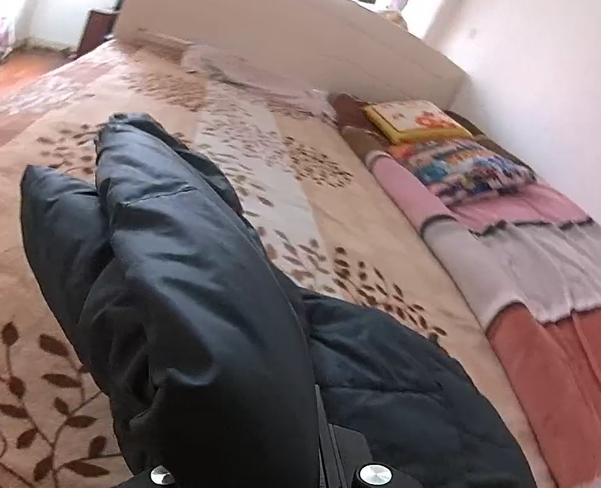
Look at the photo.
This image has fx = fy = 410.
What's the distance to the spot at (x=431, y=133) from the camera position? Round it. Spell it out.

fifty-nine inches

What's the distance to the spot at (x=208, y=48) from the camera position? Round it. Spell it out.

sixty-four inches

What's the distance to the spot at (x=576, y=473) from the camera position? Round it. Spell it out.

sixteen inches

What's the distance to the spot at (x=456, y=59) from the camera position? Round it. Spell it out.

eighty-six inches

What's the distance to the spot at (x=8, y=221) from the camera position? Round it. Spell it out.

fifteen inches

